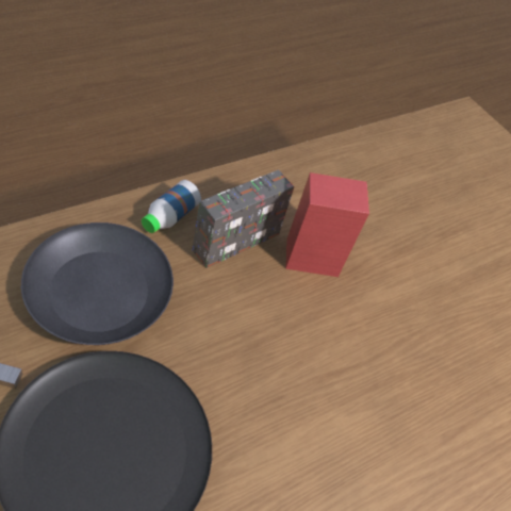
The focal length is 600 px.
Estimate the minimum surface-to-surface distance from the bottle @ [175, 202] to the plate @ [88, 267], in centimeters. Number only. 2.1
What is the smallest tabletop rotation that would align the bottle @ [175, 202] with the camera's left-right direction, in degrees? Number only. 53
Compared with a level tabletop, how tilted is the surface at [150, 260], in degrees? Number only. 35
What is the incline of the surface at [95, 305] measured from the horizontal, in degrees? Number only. 0
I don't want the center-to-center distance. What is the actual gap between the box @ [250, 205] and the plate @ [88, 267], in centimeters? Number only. 5.6
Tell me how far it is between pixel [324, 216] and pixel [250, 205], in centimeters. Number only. 11.0
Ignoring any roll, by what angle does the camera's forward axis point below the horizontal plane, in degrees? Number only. 51
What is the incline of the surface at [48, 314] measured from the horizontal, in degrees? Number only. 32
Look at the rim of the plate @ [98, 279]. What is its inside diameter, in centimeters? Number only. 21.8
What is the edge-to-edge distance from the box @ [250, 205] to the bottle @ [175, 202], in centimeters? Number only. 4.9
